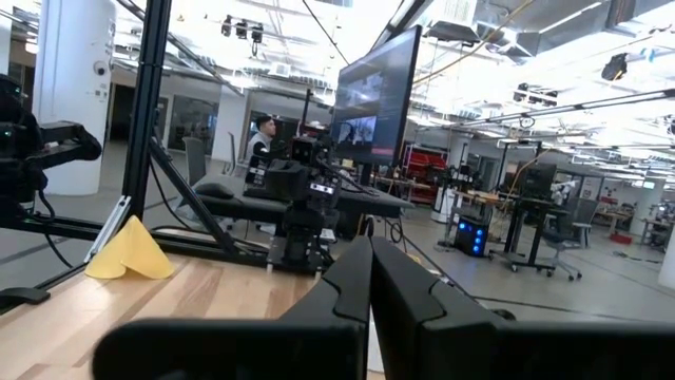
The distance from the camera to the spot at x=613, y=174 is 537.8 cm.
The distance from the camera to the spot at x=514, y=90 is 515.7 cm.
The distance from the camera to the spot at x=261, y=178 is 64.1 cm.
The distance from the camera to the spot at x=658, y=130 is 507.6 cm.
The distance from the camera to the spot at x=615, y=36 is 357.9 cm.
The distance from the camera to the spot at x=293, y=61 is 529.9 cm.
